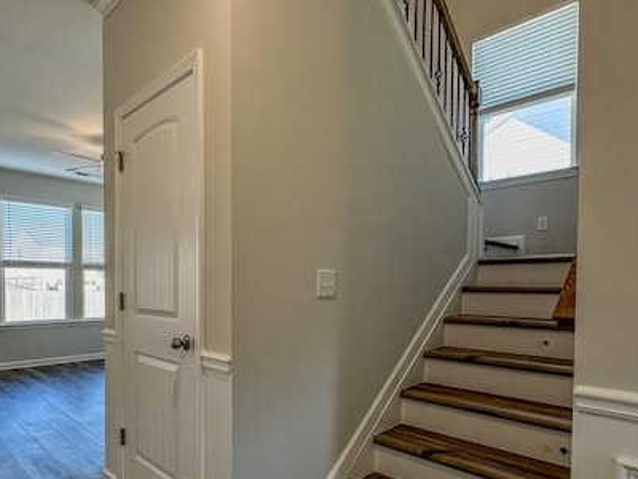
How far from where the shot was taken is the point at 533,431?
5.92 feet

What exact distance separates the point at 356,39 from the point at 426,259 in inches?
48.4

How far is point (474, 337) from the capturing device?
2514 millimetres

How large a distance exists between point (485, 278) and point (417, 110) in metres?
1.26

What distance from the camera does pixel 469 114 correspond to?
3.58m

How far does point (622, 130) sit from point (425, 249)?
4.80 feet

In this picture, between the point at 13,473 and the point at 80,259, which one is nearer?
the point at 13,473

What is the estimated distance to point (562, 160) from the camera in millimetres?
3894

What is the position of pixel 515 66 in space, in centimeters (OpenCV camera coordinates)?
(175, -151, 419)

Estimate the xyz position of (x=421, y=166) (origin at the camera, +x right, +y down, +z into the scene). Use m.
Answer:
(0.59, -0.40, 2.62)

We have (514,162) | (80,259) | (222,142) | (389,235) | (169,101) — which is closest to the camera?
(222,142)

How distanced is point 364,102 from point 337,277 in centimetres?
88

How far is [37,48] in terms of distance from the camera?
292 cm

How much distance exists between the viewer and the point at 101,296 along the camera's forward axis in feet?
20.9

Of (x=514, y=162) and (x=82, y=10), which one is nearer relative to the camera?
(x=82, y=10)

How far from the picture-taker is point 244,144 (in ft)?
5.30

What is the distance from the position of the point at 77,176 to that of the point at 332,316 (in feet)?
18.5

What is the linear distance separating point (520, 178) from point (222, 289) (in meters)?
3.35

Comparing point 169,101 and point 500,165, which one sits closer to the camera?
point 169,101

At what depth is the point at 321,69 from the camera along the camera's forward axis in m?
1.97

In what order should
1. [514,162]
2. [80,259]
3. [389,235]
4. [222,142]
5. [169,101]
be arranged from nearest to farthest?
[222,142] → [169,101] → [389,235] → [514,162] → [80,259]

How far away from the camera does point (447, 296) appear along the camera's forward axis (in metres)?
2.72

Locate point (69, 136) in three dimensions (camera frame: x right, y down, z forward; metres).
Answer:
(-2.66, -1.06, 4.52)
